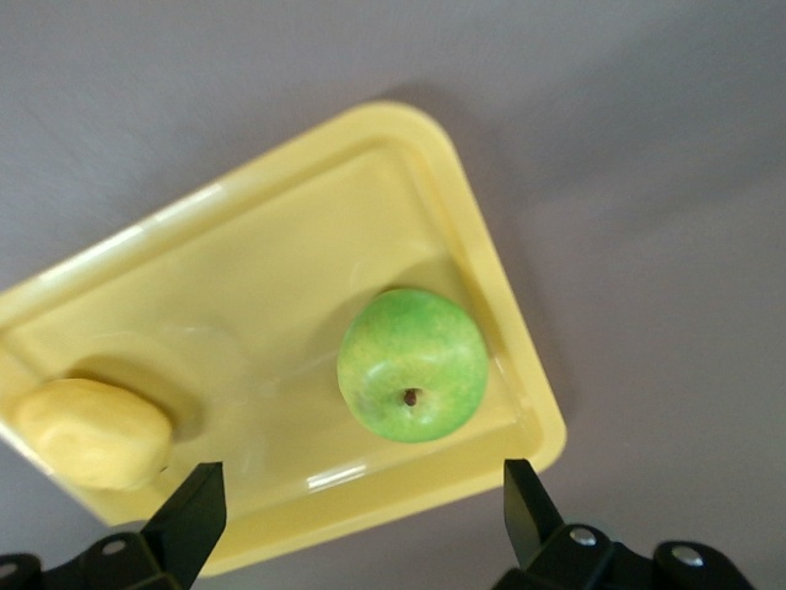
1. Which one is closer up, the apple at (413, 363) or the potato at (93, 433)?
apple
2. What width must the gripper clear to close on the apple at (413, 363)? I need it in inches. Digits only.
3.1
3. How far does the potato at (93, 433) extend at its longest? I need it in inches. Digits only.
3.9
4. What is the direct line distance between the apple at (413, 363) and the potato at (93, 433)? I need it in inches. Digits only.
8.2
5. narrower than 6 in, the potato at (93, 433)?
Yes
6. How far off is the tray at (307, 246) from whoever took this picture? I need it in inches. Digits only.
10.7
